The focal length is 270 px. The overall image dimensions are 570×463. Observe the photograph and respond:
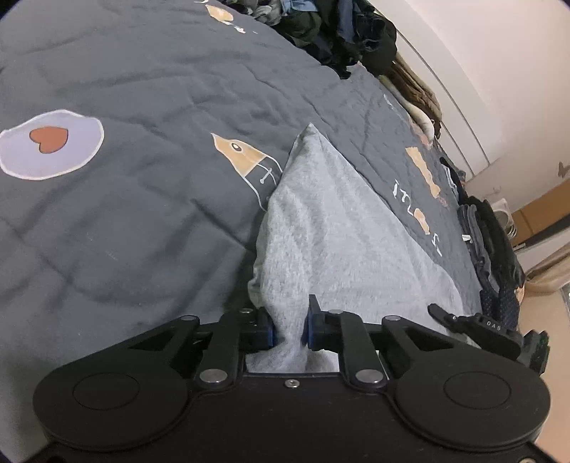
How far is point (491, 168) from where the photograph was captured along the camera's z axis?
1.523m

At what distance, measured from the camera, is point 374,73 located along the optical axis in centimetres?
102.5

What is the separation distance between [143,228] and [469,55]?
1853 millimetres

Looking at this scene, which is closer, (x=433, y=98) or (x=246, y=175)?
(x=246, y=175)

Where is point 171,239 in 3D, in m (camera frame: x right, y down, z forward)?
(-0.068, 0.000, 0.143)

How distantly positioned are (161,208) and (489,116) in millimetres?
1948

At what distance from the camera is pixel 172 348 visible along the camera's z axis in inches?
2.88

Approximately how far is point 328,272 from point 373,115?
0.564 m

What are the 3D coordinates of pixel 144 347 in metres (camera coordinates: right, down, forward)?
(-0.050, 0.036, 0.076)

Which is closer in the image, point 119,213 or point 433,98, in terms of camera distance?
point 119,213

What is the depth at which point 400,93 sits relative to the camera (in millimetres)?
1123

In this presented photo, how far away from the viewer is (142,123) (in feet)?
0.514

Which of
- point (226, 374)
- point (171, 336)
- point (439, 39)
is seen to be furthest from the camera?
point (439, 39)

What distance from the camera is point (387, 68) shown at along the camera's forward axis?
1.032 meters

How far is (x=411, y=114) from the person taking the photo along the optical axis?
1.165 metres

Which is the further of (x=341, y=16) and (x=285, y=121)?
(x=341, y=16)

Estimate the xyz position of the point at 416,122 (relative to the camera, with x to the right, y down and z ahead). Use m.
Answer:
(0.643, -0.602, 1.196)

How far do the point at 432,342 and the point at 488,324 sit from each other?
0.828ft

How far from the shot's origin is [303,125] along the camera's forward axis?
31.5cm

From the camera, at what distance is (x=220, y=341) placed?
3.22 inches

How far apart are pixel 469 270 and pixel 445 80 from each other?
1240 millimetres

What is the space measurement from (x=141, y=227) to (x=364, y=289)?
0.173 metres

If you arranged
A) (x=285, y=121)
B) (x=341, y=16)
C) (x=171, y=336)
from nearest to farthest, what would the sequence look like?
(x=171, y=336), (x=285, y=121), (x=341, y=16)
